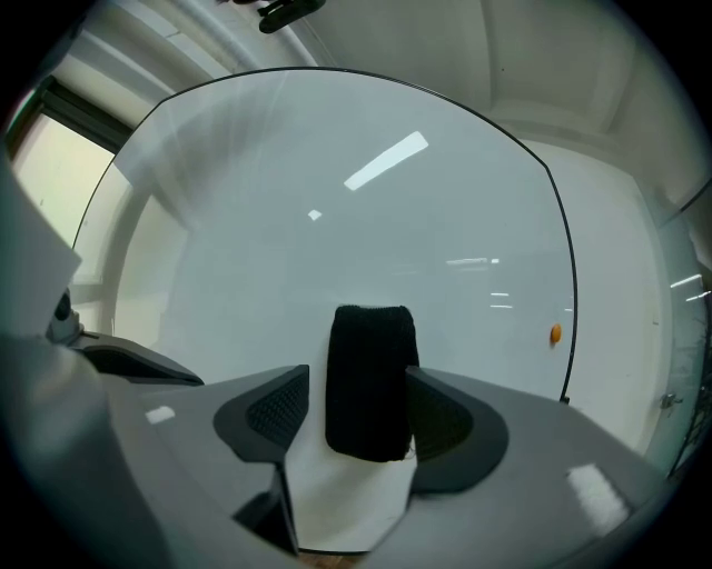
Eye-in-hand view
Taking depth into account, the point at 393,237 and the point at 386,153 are 12.1 cm apart.
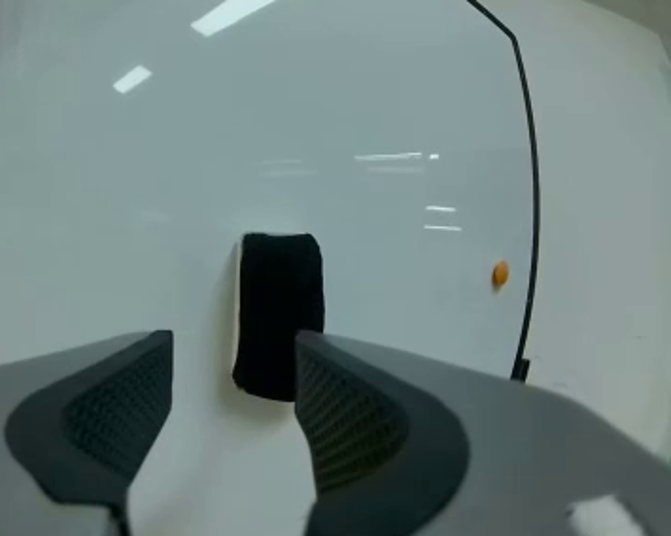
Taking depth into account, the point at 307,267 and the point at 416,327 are 17.0 cm apart.
